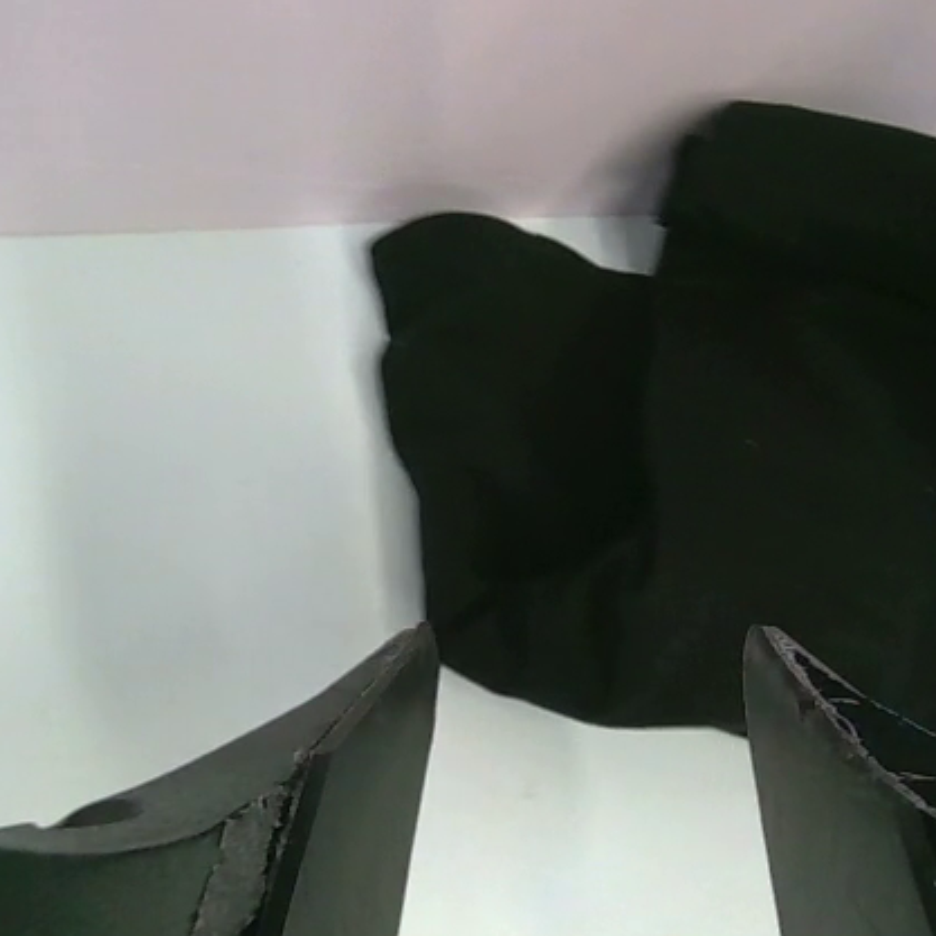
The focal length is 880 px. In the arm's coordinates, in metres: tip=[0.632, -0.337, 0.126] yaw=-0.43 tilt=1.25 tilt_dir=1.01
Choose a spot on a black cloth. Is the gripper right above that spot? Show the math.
Black cloth: pixel (876, 420)
Going straight down, the gripper lands at: (459, 729)
Error right in the picture ~ 0.101 m
Error up in the picture ~ 0.080 m
Picture right, in the arm's axes = (cos(yaw), sin(yaw)) = (cos(-0.43), sin(-0.43)) = (0.909, -0.417)
Picture up, in the arm's axes = (-sin(yaw), cos(yaw)) = (0.417, 0.909)
Move = error right * picture right + error up * picture up = 0.101 * (0.909, -0.417) + 0.080 * (0.417, 0.909) = (0.125, 0.031) m
Target = tip + move = (0.632, -0.337) + (0.125, 0.031) = (0.757, -0.306) m
Distance to move = sqrt(0.125**2 + 0.031**2) = 0.129 m
Lined up (within 0.02 m)? 0.129 >= 0.02, so no
